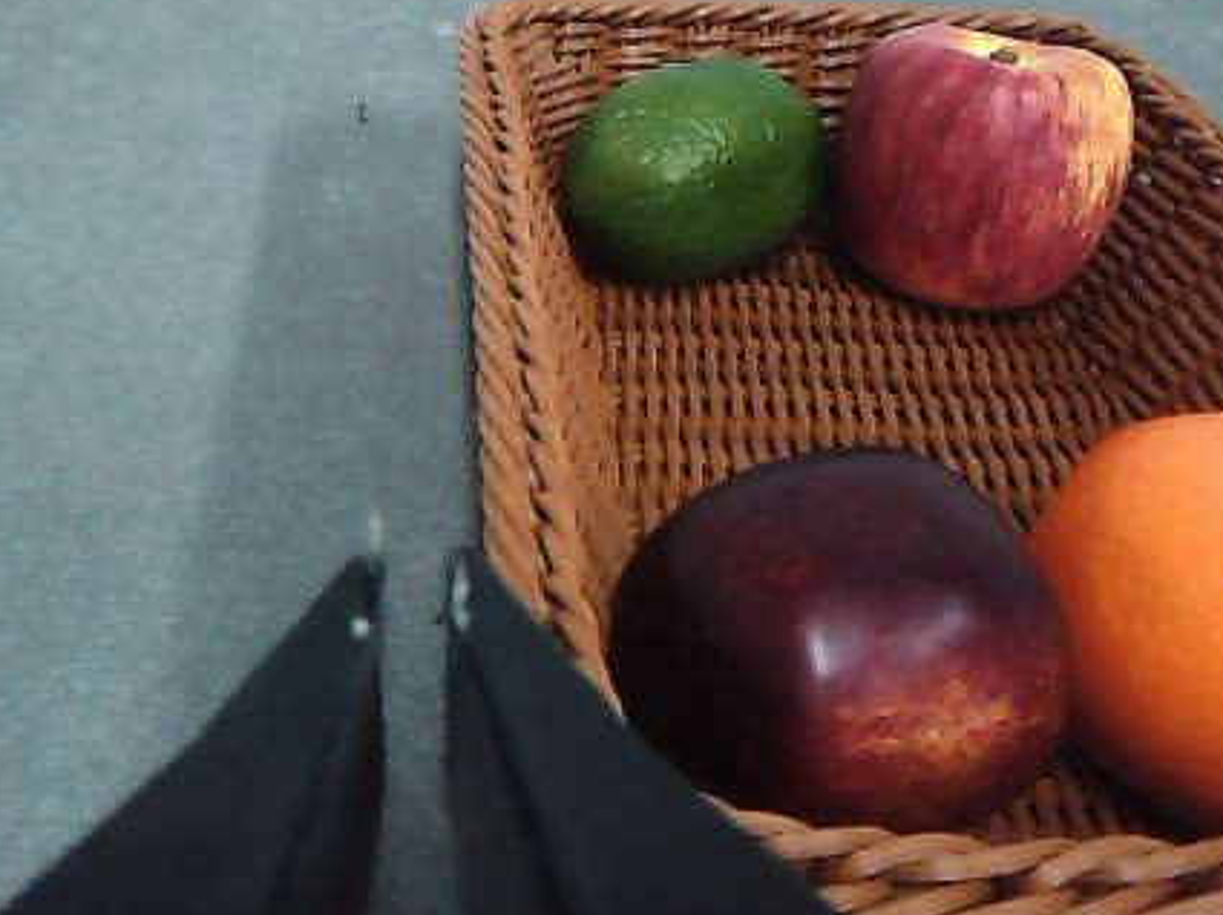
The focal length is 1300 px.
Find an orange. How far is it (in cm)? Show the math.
Position in the image: (1198, 608)
Endpoints: (1171, 418), (1171, 804)
Size in pixels = 804 − 418 = 386 px
Real size ≈ 6.4 cm
Distance = focal length × real size ÷ size in pixels = 1300 × 6.4 ÷ 386 = 21.6 cm
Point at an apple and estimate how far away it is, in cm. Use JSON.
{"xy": [982, 159], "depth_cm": 31.8}
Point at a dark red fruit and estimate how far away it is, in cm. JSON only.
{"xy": [850, 640], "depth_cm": 18.8}
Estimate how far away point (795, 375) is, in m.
0.331
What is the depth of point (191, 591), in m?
0.277
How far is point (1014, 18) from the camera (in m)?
0.394
